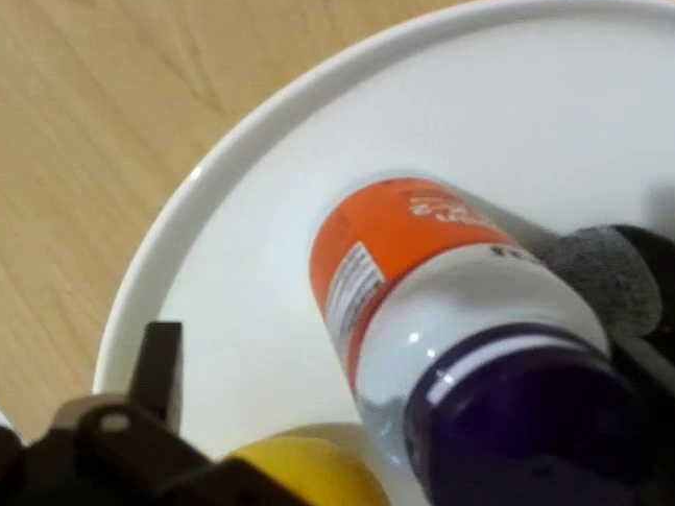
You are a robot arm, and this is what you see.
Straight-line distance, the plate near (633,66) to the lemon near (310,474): 14.5 cm.
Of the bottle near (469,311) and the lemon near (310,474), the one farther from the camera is the lemon.
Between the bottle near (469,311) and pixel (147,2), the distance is 12.0 cm.
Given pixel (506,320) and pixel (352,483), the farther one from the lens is pixel (352,483).
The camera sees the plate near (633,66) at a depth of 22.4 cm.
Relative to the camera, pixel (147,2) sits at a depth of 20.1 cm.
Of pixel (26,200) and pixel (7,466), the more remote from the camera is pixel (26,200).
